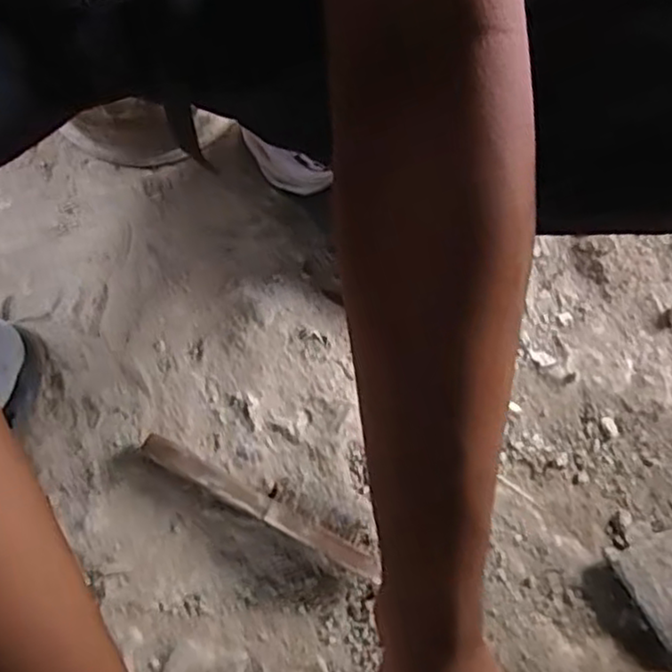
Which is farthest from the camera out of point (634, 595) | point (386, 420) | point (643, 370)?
point (643, 370)

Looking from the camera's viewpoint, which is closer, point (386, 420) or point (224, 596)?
point (386, 420)

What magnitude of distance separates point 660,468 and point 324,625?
34.7 cm

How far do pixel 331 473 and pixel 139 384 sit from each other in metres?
0.201

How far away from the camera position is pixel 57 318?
0.659 m

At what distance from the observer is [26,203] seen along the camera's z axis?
67.8 centimetres

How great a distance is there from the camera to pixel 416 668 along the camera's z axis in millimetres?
320

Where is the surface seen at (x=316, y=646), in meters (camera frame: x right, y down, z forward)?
(-0.018, 0.266, 0.605)

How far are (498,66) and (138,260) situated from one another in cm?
50.2

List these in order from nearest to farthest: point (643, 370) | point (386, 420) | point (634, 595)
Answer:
1. point (386, 420)
2. point (634, 595)
3. point (643, 370)

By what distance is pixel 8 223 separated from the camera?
672mm

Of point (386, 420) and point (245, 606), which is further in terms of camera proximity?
point (245, 606)

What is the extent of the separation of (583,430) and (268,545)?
0.316 m

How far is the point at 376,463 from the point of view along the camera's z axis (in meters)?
0.327

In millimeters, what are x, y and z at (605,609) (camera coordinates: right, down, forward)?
(237, 239, 628)

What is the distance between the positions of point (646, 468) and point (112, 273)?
55.1 cm

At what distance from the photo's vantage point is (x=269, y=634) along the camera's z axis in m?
0.606

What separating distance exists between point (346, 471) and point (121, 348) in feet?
0.806

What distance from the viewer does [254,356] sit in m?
0.662

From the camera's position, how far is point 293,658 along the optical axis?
0.599m

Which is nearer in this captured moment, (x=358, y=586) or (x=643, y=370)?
(x=358, y=586)

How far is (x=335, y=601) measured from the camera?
0.614 meters

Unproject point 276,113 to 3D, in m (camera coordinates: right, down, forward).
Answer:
(-0.043, -0.161, 0.479)
